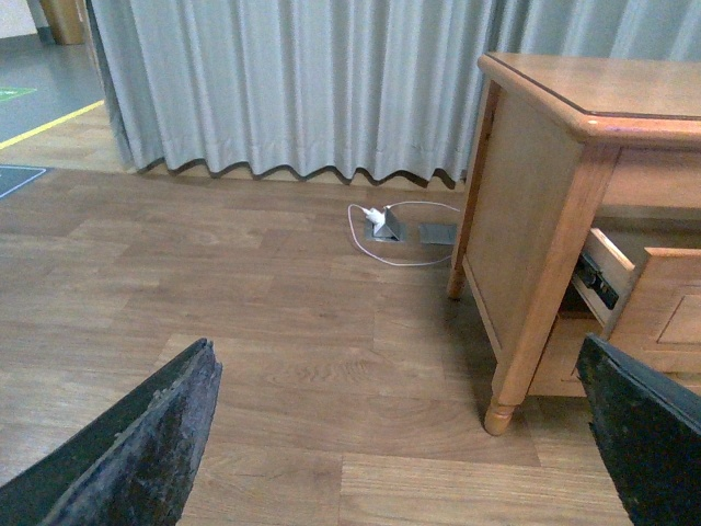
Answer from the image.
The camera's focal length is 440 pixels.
Relative to the camera, the wooden floor @ (220, 275) sits at a depth of 110.4 cm.
The real-world distance between the nightstand @ (537, 209) and pixel (195, 447) is approximately 53.7 cm.
In this photo, of the nightstand @ (537, 209) and the grey curtain @ (297, 89), the one closer to the camera is the nightstand.
Between the wooden floor @ (220, 275) and the grey curtain @ (297, 89), the distance is 71.7 cm.
The distance from the camera to pixel (177, 296) is 102.5 cm.
The image puts pixel (195, 447) at a depth of 8.7 cm.
In this image, the depth of pixel (529, 506) is roughly 62.1 cm.
